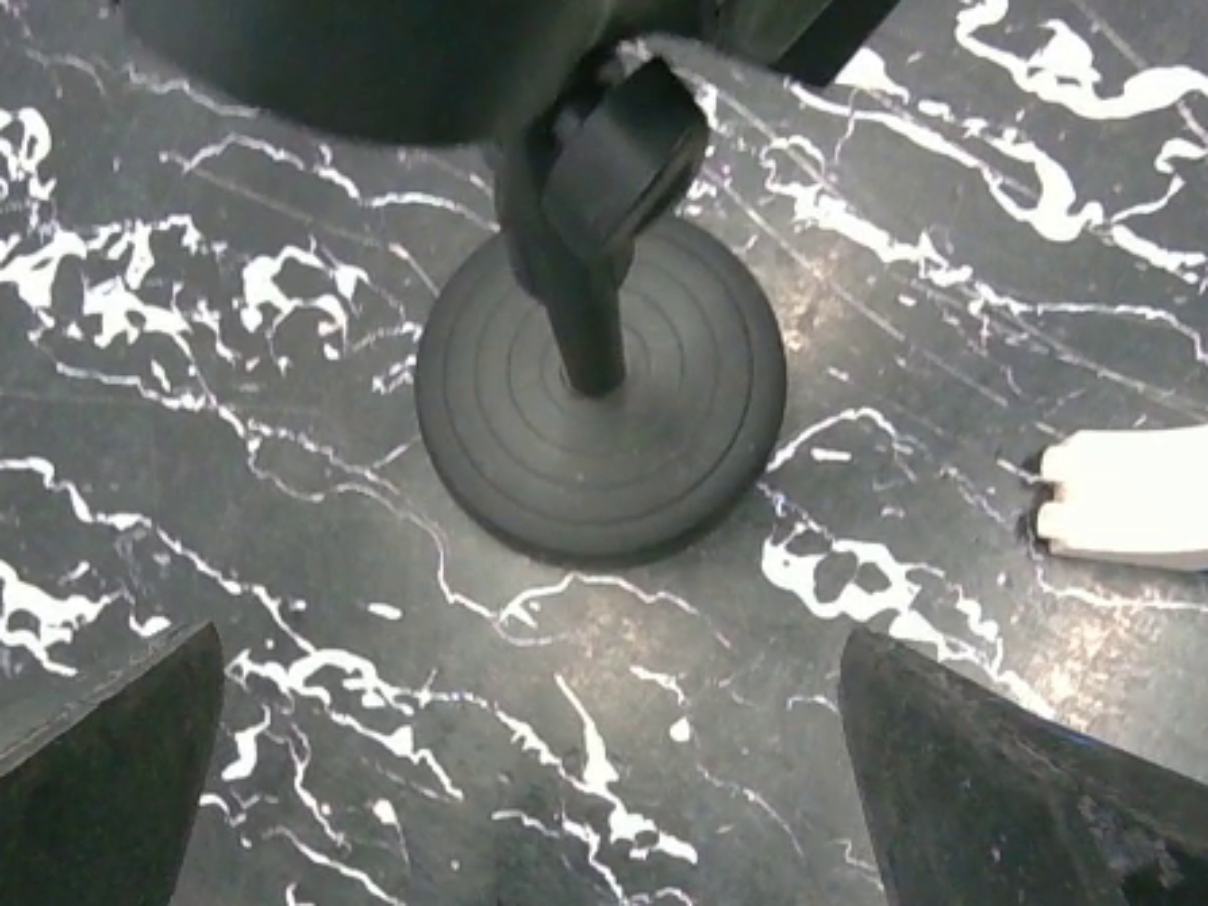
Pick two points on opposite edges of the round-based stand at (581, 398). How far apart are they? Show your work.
Actual size: about 10.9 cm
Opposite edges: (421, 417), (783, 376)
Size in the image = sqrt((783 - 421)^2 + (417 - 376)^2) = 364 px
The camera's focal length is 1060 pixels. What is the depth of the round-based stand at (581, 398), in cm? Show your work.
Depth = focal length * actual size / size in the image = 1060 * 10.9 / 364 = 31.7 cm
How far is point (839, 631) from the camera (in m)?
0.301
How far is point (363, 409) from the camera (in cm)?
33.6
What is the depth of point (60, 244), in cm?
36.4
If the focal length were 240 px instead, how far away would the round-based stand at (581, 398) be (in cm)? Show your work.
Depth = focal length * actual size / size in the image = 240 * 10.9 / 364 = 7.2 cm
